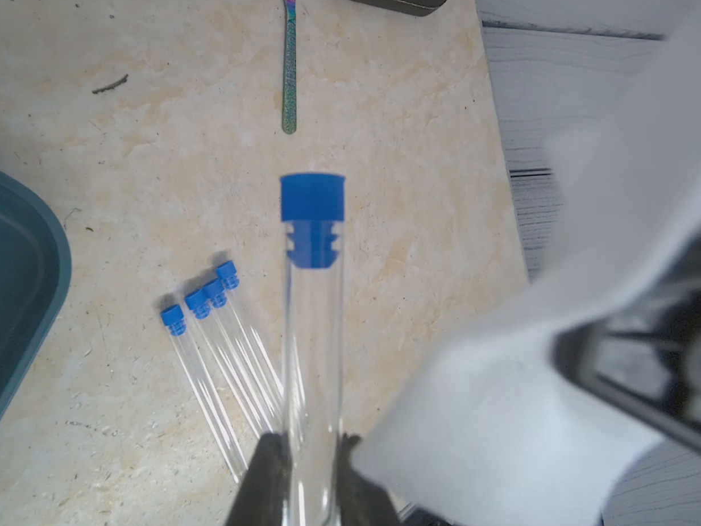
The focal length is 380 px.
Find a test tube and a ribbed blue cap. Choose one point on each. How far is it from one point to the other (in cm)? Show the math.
Test tube: pixel (311, 239), depth ~ 7.6 cm
Ribbed blue cap: pixel (198, 298), depth ~ 30.4 cm
Offset across the image ~ 9.7 cm
Depth offset = 30.4 - 7.6 = 22.8 cm
Distance = sqrt(offset across the image**2 + depth offset**2) = sqrt(9.7**2 + 22.8**2) = 24.8 cm
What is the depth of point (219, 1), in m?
0.342
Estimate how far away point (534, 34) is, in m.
0.548
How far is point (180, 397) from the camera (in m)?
0.301
